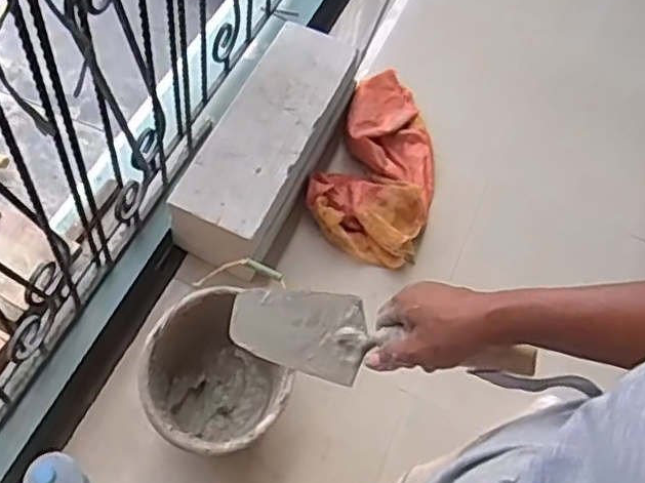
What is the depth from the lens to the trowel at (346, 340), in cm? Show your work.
Edge pixels: (241, 292), (532, 376)
Actual size across the view ≈ 29.8 cm
Size in the image = √((532 - 241)² + (376 - 292)²) = 303 px
Focal length ≈ 690 px
Depth = focal length · actual size / size in the image = 690 · 29.8 / 303 = 67.9 cm
